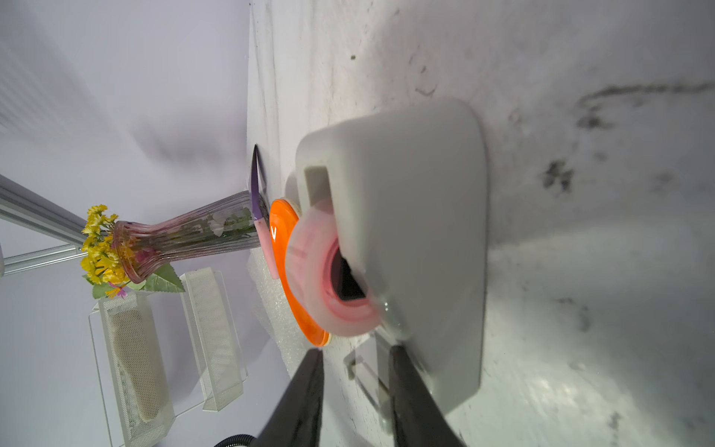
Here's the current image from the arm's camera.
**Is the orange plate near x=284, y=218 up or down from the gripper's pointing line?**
down

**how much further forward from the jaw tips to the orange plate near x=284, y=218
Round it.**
about 19 cm

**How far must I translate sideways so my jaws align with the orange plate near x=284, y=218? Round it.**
left 8 cm

